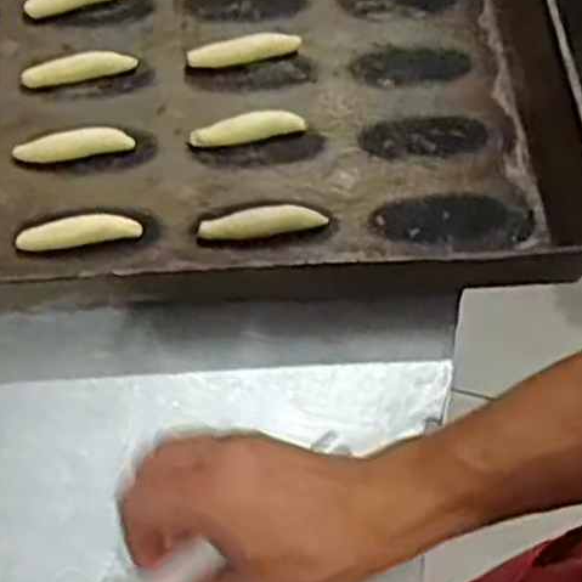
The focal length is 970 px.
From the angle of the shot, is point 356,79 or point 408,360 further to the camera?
point 356,79

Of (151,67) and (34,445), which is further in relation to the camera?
(151,67)

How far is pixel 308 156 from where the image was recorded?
65.6 centimetres

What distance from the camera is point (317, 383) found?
1.929 feet

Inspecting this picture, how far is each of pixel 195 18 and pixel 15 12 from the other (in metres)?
0.128

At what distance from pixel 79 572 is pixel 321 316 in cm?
21.4

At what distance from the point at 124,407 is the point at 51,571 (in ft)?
0.333

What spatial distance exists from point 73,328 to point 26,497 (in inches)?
4.20

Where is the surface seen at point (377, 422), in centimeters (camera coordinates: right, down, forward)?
(5.1, 7.8, 58.4)

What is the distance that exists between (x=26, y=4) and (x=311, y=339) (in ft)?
1.029

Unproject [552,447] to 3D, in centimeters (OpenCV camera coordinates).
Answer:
(11.7, 7.0, 44.8)

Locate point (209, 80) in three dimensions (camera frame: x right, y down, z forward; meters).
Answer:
(-0.057, -0.147, 0.670)

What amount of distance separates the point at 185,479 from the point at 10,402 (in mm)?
143

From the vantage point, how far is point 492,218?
0.651 m

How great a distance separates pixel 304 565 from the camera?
0.461 m

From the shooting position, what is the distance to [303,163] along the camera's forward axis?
2.141 feet

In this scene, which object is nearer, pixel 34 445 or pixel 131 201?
pixel 34 445

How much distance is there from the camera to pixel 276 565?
462mm

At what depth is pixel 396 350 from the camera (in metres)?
0.604

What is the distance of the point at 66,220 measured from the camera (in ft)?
1.991

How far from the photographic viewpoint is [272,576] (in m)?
0.463
